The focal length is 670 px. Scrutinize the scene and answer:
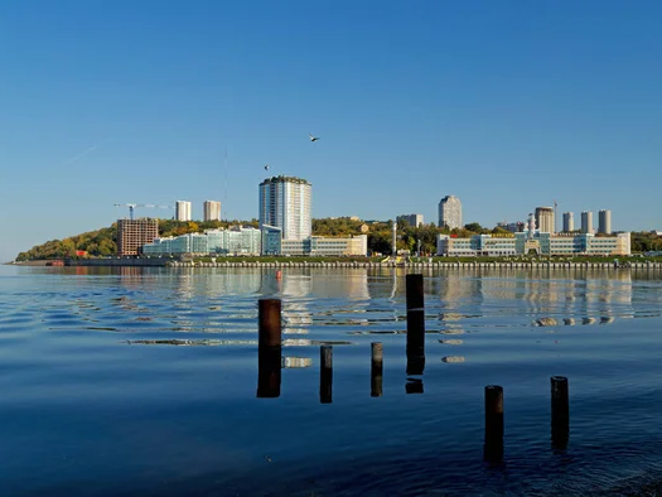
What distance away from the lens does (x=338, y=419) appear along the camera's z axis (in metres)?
14.8

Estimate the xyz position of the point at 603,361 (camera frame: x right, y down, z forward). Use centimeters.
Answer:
(924, 383, 2248)

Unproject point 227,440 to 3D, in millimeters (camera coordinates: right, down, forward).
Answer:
(-2053, 3823, 13316)

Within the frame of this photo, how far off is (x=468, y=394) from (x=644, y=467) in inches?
240

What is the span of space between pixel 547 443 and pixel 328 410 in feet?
16.9

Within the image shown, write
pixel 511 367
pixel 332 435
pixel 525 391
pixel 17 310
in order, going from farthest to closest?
pixel 17 310, pixel 511 367, pixel 525 391, pixel 332 435

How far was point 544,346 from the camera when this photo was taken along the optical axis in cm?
2632

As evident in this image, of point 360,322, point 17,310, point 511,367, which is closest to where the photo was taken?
point 511,367

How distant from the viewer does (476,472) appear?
36.8 feet

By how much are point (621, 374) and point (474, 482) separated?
11218mm

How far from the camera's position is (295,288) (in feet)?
249

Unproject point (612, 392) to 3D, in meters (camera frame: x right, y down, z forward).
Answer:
(7.33, 3.77, 17.28)

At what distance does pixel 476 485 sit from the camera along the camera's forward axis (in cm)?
1067

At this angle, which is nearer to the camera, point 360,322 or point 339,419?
point 339,419

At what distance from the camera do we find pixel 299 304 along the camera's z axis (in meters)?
49.3

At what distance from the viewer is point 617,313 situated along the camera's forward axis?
41.3m

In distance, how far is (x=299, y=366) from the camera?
21617 millimetres

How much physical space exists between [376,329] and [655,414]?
18238 millimetres

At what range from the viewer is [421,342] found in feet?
71.1

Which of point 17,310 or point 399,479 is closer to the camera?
point 399,479

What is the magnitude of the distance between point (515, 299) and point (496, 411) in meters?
44.1

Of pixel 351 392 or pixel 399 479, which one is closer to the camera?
pixel 399 479

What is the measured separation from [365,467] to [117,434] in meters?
5.49
